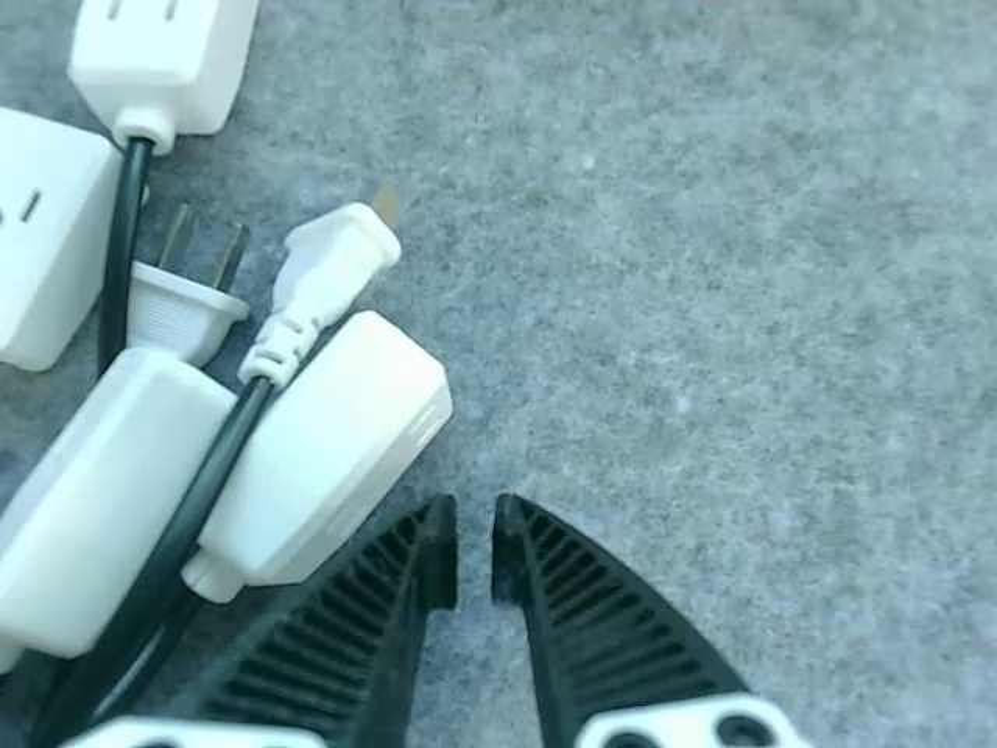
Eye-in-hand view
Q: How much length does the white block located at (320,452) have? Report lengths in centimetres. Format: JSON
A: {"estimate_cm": 4.7}
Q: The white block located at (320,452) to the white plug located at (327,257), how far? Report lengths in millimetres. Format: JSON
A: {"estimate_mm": 39}
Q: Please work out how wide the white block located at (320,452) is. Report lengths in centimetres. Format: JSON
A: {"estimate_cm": 2.4}
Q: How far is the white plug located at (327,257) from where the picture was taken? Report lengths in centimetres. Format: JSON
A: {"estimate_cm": 13.2}
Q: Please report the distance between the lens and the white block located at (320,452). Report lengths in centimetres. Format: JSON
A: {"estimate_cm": 11.6}
